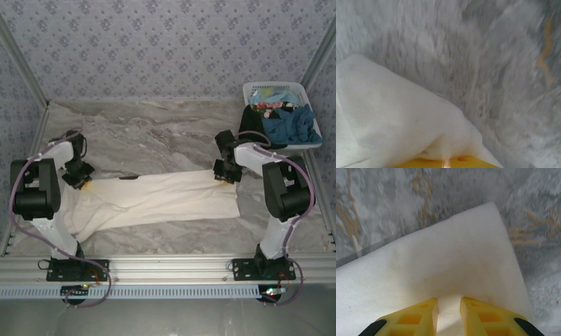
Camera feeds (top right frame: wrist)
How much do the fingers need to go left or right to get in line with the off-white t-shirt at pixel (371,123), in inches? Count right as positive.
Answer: -1.3
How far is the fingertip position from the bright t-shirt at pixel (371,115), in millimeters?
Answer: 48
